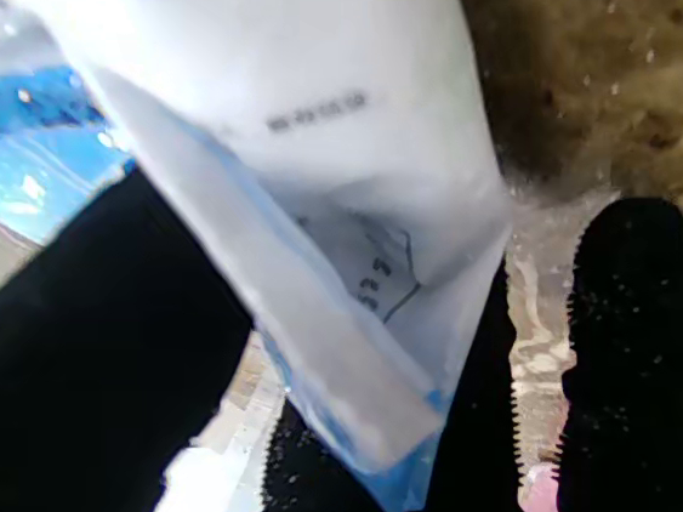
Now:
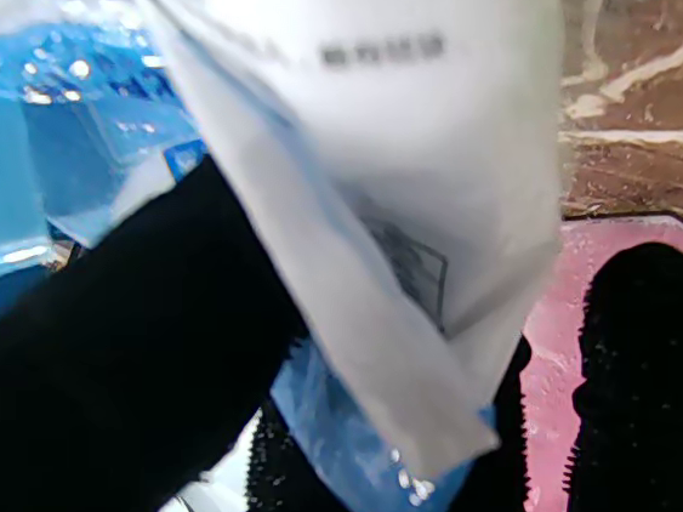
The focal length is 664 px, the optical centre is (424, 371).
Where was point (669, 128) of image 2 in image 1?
hidden
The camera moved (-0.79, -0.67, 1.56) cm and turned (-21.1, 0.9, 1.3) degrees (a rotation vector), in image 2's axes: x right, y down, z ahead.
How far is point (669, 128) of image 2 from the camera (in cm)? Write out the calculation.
In image 1: hidden, so can't triangulate
Depth by eye ≈ 13.9 cm
